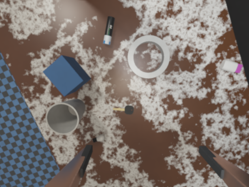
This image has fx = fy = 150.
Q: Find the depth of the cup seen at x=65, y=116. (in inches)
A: 15.6
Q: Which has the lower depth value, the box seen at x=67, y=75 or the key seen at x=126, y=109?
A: box
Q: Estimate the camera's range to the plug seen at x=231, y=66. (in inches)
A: 15.5
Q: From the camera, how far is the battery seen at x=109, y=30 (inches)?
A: 14.9
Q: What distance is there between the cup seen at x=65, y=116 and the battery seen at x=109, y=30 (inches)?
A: 9.5
